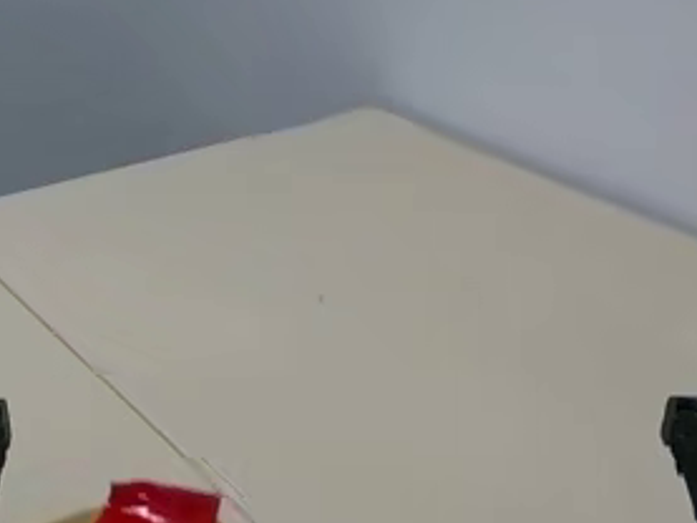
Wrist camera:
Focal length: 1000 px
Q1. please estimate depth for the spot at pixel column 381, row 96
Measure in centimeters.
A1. 83.9 centimeters

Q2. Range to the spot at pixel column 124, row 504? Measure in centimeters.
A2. 8.9 centimeters

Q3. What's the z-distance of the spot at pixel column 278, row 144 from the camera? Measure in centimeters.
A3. 76.6 centimeters

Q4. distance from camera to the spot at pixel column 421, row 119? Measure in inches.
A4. 32.1 inches

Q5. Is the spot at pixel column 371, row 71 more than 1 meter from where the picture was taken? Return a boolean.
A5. False

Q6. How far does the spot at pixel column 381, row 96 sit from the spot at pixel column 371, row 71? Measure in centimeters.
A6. 2.2 centimeters

